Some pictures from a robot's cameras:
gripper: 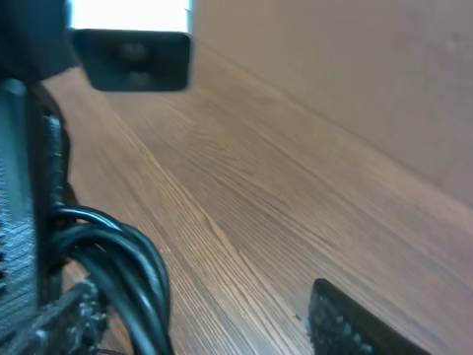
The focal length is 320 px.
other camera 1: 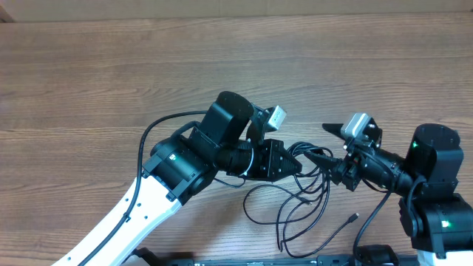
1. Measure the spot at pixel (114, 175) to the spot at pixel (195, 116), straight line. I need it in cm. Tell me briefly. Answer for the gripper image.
Around 24.0 centimetres, point to point.
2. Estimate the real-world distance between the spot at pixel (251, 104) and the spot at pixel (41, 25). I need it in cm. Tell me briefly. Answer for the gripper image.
Just about 66.0 centimetres.
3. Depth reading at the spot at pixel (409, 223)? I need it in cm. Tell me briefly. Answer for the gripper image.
The depth is 53.1 centimetres.
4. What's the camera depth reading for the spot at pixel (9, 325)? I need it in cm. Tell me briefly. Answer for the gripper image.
It's 9.0 centimetres away.
